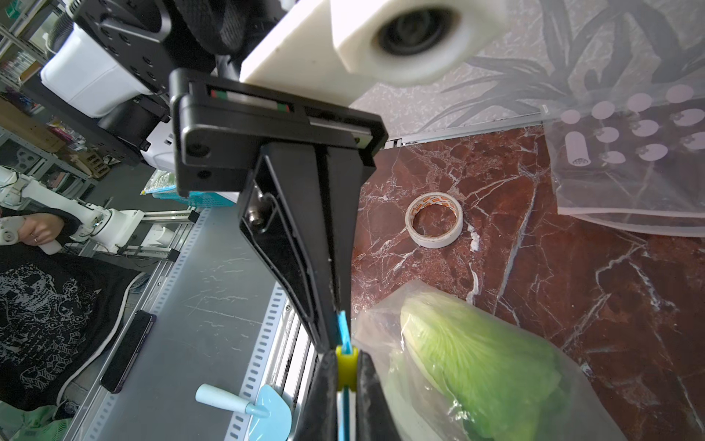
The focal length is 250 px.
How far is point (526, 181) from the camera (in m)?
0.41
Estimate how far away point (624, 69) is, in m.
0.42
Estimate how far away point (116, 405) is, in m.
0.54
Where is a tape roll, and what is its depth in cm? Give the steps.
Location: (437, 198)
Endpoints: (434, 192), (434, 248)
Span in pixels = 248 − 192 = 56 px
True span ≈ 9.7 cm
Depth = focal length × true span ÷ span in pixels = 250 × 9.7 ÷ 56 = 43.3 cm
